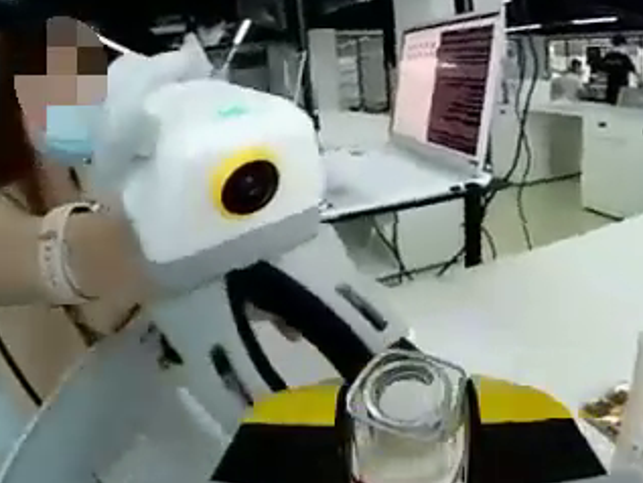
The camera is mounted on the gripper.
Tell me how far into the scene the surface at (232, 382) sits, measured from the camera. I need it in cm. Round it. About 14 cm.
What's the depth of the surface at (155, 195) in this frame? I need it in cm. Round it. Estimated at 13 cm.
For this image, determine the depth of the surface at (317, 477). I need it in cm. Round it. Roughly 7 cm from the viewpoint.
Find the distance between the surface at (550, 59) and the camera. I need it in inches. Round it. Roughly 166 in.
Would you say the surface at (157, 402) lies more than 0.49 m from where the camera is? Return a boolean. False
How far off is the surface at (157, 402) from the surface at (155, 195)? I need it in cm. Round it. About 15 cm, straight-line.
